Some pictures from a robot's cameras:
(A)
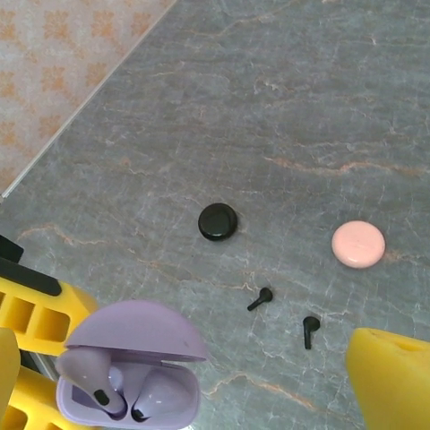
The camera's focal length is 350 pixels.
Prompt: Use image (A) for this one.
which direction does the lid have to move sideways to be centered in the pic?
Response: right

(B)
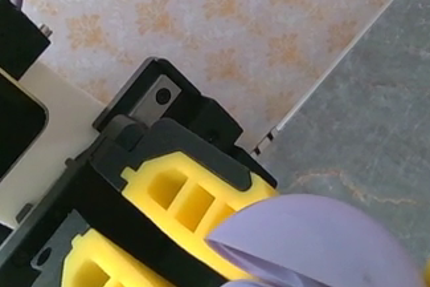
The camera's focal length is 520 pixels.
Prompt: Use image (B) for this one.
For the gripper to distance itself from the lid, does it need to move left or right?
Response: left

